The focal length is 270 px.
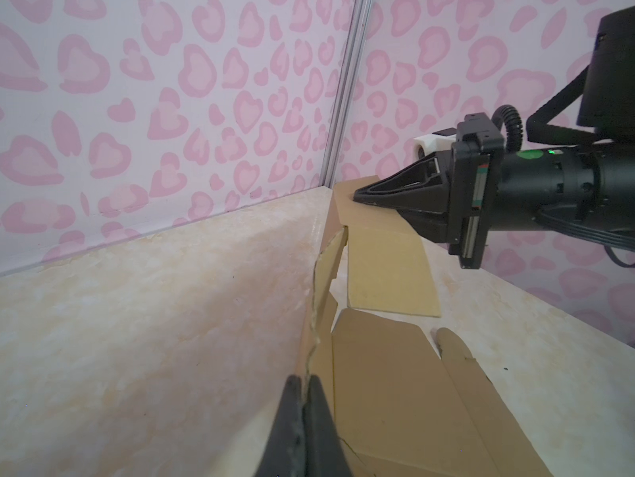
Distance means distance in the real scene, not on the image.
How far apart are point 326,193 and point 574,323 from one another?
1.874ft

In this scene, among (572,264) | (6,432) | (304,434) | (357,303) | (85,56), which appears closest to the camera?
(304,434)

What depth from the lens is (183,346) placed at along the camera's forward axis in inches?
11.97

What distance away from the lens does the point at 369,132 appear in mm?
735

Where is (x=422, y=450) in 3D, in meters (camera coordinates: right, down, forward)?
(0.100, 0.190, 0.263)

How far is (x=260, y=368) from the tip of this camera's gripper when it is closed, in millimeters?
236

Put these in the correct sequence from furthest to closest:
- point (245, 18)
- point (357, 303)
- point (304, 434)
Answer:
point (245, 18) → point (357, 303) → point (304, 434)

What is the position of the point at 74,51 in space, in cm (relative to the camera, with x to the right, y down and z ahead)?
(-30.9, -22.1, 31.8)

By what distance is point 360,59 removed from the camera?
2.268ft

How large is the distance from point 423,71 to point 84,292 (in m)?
0.746

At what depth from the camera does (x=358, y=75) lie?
0.709 m

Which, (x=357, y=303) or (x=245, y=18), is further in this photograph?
(x=245, y=18)

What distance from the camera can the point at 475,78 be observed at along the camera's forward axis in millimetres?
568

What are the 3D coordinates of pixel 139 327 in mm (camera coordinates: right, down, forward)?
(-218, 101, 311)

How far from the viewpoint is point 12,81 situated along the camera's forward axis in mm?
288

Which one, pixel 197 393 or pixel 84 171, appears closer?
pixel 197 393

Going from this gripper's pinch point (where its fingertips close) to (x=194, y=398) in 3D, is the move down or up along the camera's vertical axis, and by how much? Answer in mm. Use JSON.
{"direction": "down", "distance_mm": 100}

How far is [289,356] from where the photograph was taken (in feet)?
1.064

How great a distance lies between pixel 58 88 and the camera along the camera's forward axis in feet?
1.045

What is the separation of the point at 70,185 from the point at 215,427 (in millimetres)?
378

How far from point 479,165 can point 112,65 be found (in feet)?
1.516

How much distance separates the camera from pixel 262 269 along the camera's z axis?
0.442 metres

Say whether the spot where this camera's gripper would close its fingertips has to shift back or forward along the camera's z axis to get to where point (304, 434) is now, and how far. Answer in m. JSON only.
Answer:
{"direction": "back", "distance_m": 0.025}

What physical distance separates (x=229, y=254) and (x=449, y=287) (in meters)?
0.409

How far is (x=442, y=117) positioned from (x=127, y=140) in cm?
63.2

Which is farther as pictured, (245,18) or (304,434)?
(245,18)

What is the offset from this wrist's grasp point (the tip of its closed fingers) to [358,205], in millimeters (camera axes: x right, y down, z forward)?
(42, -78, 143)
